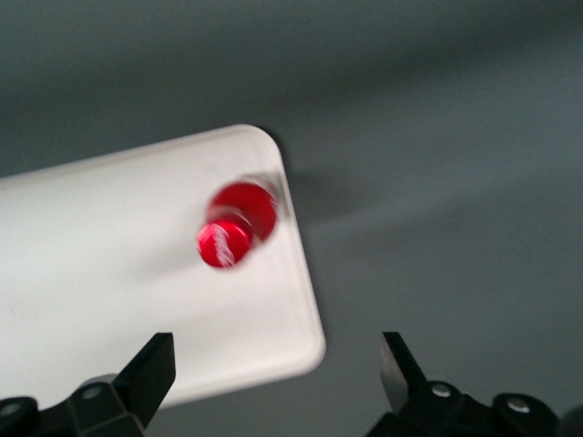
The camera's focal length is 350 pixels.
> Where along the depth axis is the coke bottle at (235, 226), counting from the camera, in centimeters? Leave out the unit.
18.6
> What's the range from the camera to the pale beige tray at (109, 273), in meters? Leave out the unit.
0.358
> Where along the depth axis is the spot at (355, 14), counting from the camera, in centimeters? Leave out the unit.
32.9
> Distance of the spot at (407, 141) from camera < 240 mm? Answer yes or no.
No
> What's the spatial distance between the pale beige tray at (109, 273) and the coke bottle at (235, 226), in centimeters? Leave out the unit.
24.0
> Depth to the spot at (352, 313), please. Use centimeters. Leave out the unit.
38.2
